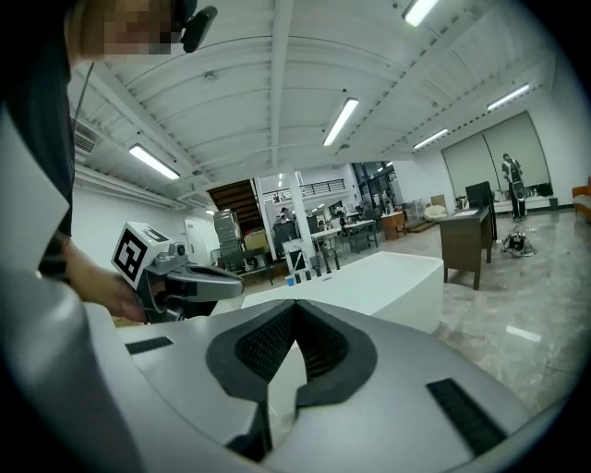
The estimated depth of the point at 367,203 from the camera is 4.79 metres.
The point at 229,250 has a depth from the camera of 3.58 metres.
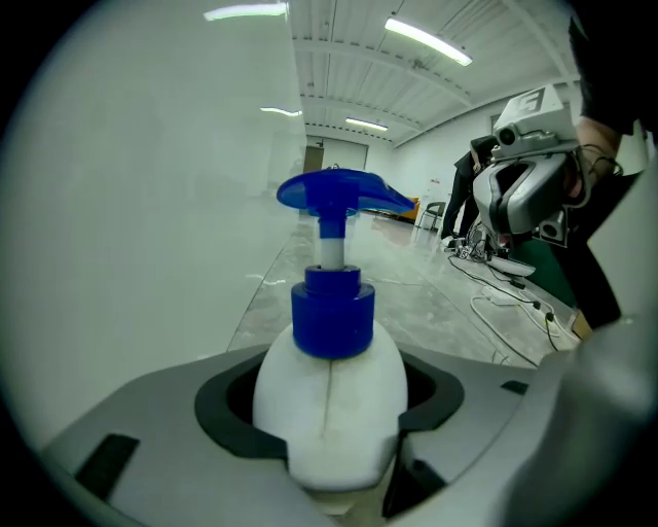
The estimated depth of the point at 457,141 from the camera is 2.33 metres.
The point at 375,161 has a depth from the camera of 5.27 metres.
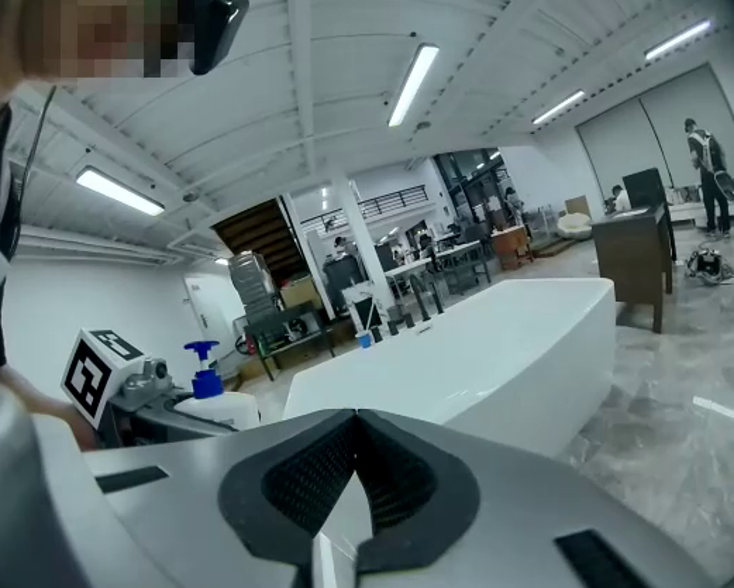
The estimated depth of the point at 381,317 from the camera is 3.06 metres.
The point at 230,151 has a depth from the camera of 2.09 metres.
